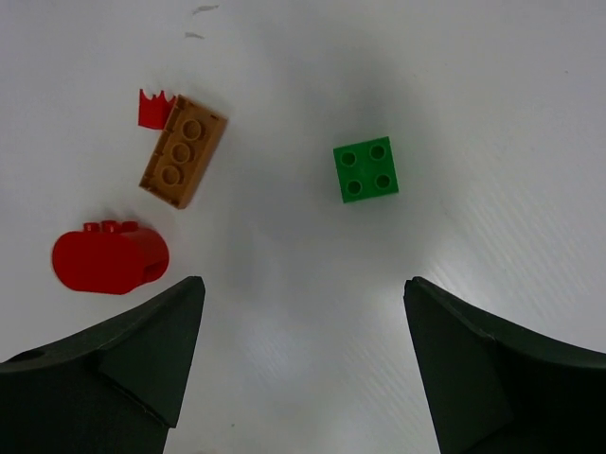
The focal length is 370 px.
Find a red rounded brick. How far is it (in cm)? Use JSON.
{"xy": [109, 259], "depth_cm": 22.4}
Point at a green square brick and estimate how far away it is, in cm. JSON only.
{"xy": [365, 169], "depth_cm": 20.7}
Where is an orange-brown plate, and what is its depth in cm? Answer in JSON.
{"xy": [183, 150], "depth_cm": 23.6}
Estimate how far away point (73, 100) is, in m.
0.248
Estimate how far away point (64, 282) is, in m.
0.232
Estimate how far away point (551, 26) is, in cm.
19.9
